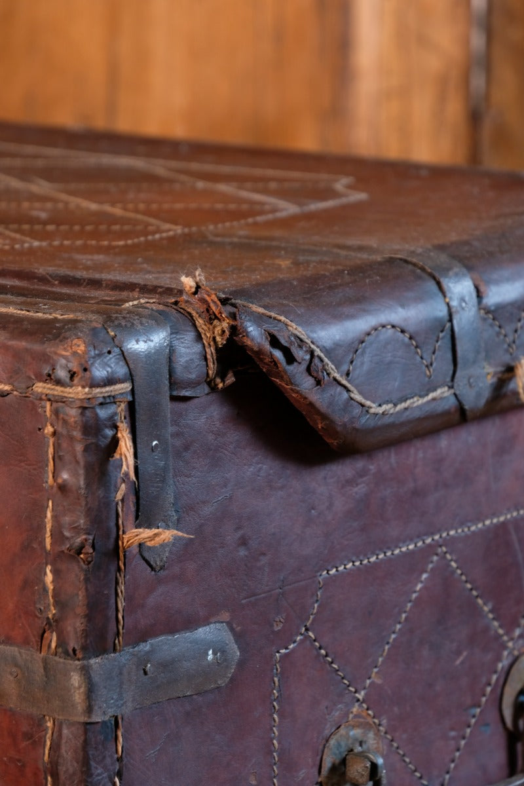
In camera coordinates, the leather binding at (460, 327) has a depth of 40.5 inches.
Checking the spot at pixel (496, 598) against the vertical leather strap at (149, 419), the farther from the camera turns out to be the spot at pixel (496, 598).
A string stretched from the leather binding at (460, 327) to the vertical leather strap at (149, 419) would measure 8.8 inches.
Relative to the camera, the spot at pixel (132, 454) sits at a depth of 34.5 inches.
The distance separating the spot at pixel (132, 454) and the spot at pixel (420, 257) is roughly 10.0 inches.
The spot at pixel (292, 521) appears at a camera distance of 38.6 inches.
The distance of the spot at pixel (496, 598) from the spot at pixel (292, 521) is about 7.5 inches.
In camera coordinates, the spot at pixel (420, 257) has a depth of 41.4 inches.
